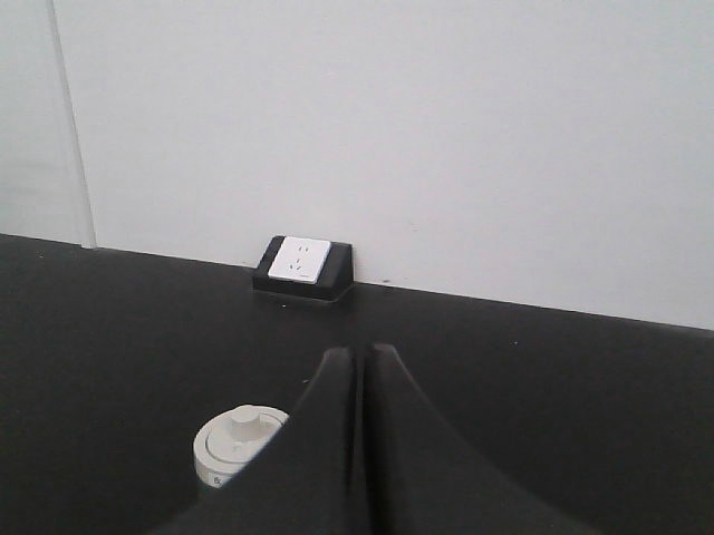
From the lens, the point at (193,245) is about one hundred five centimetres away.
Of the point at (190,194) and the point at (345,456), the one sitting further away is the point at (190,194).
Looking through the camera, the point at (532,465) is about fifty-two centimetres away.
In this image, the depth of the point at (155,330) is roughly seventy-eight centimetres.
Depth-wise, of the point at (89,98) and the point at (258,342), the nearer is the point at (258,342).
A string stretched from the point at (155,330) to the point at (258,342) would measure sixteen centimetres.
